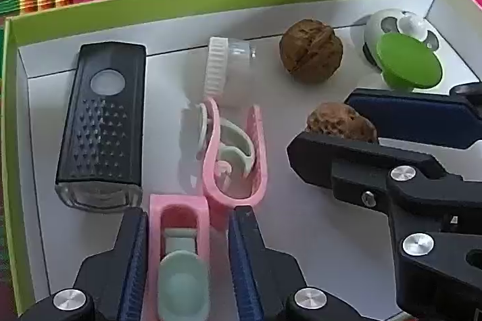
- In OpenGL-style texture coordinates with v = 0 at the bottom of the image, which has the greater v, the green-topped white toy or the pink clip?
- the green-topped white toy
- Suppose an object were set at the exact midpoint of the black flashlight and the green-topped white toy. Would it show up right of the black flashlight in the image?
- yes
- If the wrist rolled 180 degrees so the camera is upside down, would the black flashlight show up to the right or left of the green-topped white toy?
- right
